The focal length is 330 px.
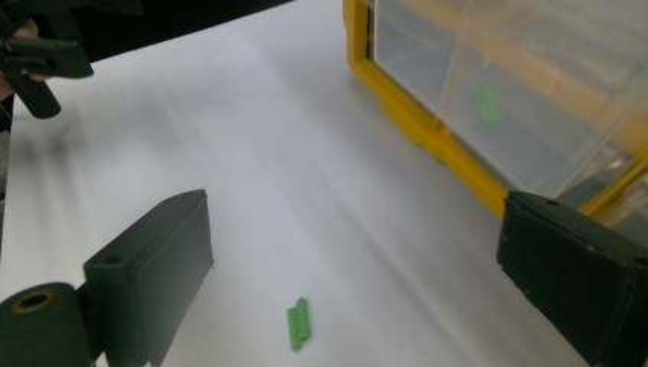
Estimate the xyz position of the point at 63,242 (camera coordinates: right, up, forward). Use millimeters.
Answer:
(-208, -48, 264)

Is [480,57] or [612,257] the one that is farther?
[480,57]

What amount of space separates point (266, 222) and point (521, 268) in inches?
8.06

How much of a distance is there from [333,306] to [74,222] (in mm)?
227

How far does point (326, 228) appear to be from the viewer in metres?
0.26

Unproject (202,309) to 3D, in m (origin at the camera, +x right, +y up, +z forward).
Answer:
(-0.083, -0.087, 0.227)

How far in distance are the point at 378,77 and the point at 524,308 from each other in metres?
0.23

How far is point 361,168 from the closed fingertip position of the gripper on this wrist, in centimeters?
18.1

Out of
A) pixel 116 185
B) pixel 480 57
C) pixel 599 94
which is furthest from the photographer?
pixel 116 185

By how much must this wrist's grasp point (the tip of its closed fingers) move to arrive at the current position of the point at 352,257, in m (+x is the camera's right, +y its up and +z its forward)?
(0.012, -0.048, 0.130)

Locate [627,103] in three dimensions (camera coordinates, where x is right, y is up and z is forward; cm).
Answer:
(12.8, 3.4, 14.0)

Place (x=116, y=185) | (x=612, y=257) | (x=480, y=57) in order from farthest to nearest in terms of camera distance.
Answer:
(x=116, y=185)
(x=480, y=57)
(x=612, y=257)

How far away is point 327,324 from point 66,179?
272 millimetres

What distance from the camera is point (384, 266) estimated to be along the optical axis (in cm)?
23.7

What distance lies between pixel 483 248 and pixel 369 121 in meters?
0.15

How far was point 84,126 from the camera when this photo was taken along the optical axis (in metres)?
0.35

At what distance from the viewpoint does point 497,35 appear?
182 millimetres

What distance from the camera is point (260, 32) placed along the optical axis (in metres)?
0.44

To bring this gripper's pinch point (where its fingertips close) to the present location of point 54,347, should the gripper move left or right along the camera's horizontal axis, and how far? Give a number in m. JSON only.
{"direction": "left", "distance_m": 0.050}

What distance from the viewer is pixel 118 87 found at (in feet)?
1.26

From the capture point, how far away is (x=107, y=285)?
0.06 metres

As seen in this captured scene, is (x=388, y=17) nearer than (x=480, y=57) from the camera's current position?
No

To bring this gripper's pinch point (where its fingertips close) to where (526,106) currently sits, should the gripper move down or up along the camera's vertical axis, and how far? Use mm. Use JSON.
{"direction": "up", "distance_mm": 50}

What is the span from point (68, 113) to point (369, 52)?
33.1cm

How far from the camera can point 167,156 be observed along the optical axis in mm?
313

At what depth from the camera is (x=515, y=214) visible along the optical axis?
0.281 ft

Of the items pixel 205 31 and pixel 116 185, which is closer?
pixel 116 185
